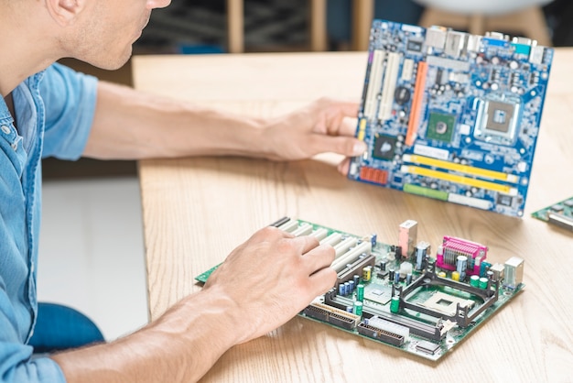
What is the real-world size of the motherboard at pixel (407, 289) at its longest in meters? Return JSON.
Answer:
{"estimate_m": 0.33}
From this photo, how wide is the blue motherboard at pixel (451, 114) in meters? Return JSON.
Answer:
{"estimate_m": 0.21}
